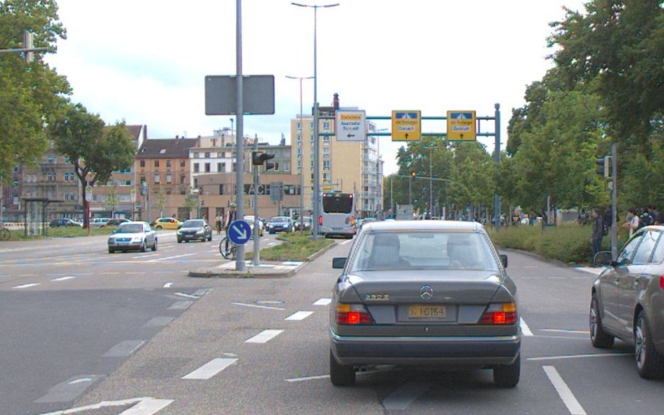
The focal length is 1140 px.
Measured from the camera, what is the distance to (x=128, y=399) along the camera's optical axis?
368 inches

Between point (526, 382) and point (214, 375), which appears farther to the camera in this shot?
point (214, 375)

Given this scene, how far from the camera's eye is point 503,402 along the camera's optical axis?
30.3ft

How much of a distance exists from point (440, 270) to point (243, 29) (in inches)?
743

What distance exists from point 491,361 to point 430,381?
5.44 ft

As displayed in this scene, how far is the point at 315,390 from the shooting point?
9790 millimetres

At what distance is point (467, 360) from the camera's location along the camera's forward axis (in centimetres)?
876

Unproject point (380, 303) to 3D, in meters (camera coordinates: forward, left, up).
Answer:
(8.90, -0.38, -0.72)

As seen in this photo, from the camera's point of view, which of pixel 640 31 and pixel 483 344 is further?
pixel 640 31

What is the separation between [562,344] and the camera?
13.4m

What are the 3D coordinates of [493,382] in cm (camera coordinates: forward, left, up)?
(1033, -148, -152)

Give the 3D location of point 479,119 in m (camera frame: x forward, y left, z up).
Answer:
(66.79, -8.70, 4.94)

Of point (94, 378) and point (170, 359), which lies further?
point (170, 359)

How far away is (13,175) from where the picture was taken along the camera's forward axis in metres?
73.3

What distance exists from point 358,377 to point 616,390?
93.4 inches

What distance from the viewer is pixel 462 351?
8829 mm

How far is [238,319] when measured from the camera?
16.1 m

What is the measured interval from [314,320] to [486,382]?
5886mm

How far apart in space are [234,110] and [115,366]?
58.5 feet

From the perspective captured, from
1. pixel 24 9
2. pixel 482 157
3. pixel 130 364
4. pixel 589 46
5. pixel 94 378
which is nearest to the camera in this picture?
pixel 94 378

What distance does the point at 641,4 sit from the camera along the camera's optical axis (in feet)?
175

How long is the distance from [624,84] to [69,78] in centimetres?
3038

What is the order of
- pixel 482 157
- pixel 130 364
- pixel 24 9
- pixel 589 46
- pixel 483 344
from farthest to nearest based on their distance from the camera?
pixel 482 157 > pixel 24 9 > pixel 589 46 > pixel 130 364 > pixel 483 344
